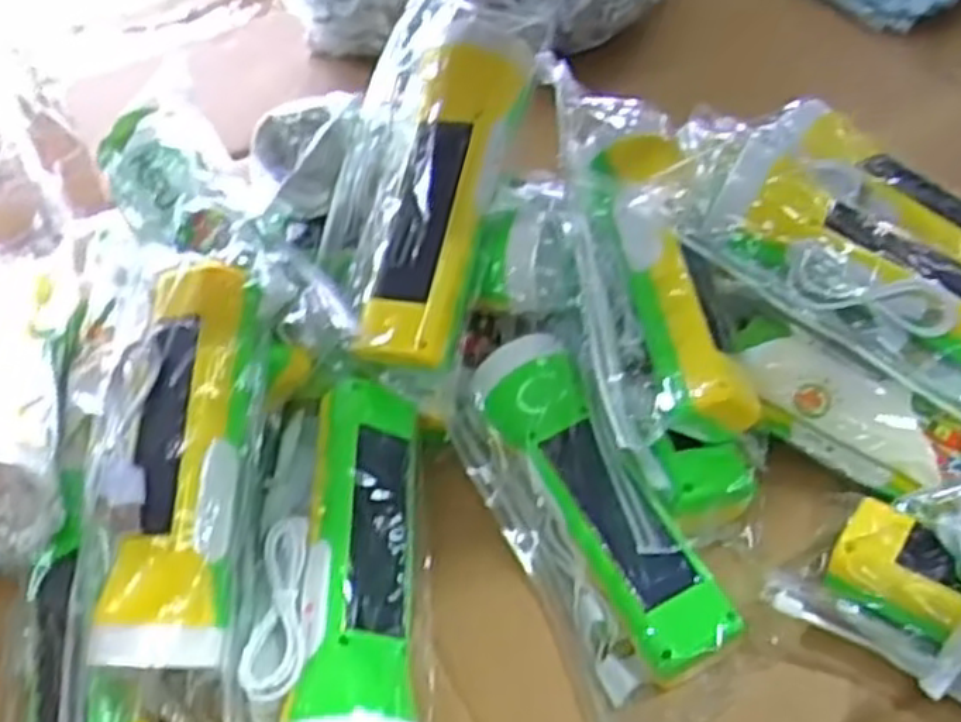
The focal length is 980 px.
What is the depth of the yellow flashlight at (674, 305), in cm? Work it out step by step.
Opposite edges: (622, 137), (720, 439)
Real size ~ 14.8 cm
Size in pixels = sqrt((720 - 622)**2 + (439 - 137)**2) = 318 px
Distance = focal length * real size / size in pixels = 980 * 14.8 / 318 = 45.6 cm
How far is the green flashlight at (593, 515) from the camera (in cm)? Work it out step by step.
Opposite edges: (504, 344), (707, 656)
Real size ~ 16.6 cm
Size in pixels = sqrt((707 - 504)**2 + (656 - 344)**2) = 372 px
Distance = focal length * real size / size in pixels = 980 * 16.6 / 372 = 43.7 cm
